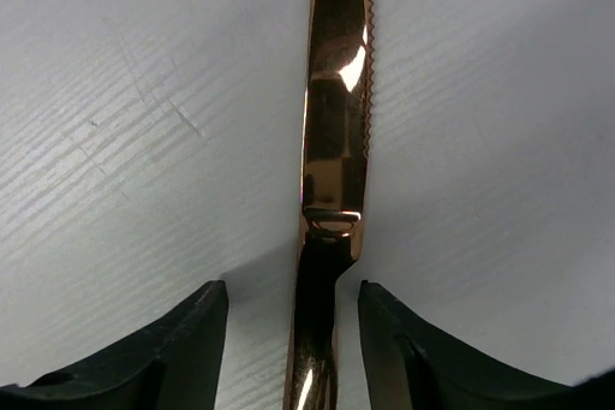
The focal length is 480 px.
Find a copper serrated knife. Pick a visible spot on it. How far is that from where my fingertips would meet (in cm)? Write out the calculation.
Where the fingertips would meet: pixel (290, 293), depth ≈ 14.9 cm
Copper serrated knife: pixel (335, 132), depth ≈ 13.5 cm
Forward = object depth − fingertip depth = 13.5 − 14.9 = -1.4 cm
Right of the fingertips ≈ 1.3 cm
Down from the fingertips ≈ -4.7 cm
Distance = √(forward² + right² + down²) = √((-1.4)² + 1.3² + (-4.7)²) = 5.1 cm
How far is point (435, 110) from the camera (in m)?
0.136
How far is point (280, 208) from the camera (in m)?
0.143
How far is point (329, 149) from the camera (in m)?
0.136
